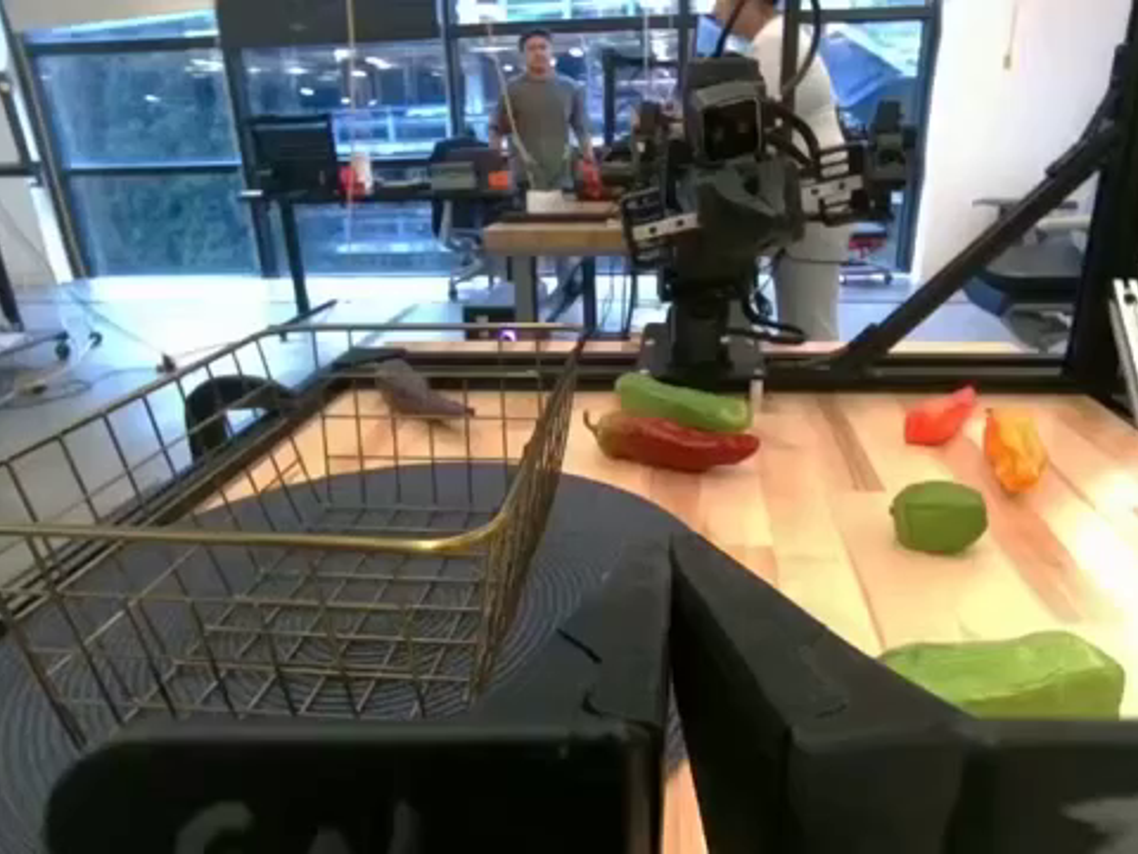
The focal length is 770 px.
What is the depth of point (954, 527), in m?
0.452
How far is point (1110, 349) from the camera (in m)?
0.683
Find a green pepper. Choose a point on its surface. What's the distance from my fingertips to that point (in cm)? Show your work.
Where the fingertips would meet: at (661, 570), depth ≈ 11.0 cm
Green pepper: at (717, 413), depth ≈ 58.9 cm
Ahead = object depth − fingertip depth = 58.9 − 11.0 = 47.9 cm
Right of the fingertips ≈ 8.7 cm
Down from the fingertips ≈ -3.6 cm
Distance = √(ahead² + right² + down²) = √(47.9² + 8.7² + (-3.6)²) = 48.8 cm
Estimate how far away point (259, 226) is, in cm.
458.9
